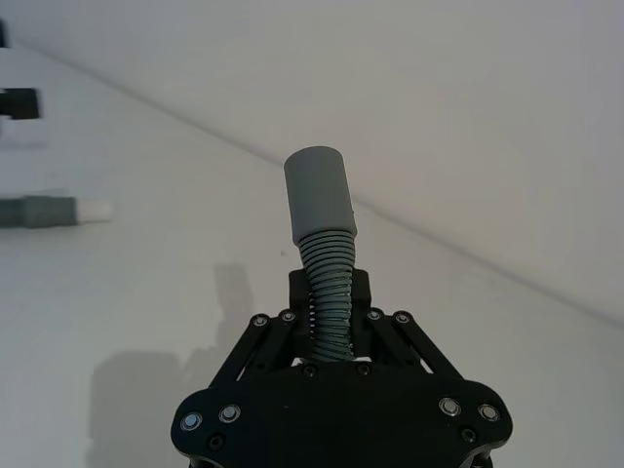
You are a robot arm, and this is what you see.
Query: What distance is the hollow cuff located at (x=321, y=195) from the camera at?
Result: ~17.2 centimetres.
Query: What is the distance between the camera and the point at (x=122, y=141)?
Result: ~43.8 centimetres.
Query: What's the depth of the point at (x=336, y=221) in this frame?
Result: ~16.9 centimetres.
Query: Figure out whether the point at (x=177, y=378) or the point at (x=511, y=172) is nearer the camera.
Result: The point at (x=177, y=378).
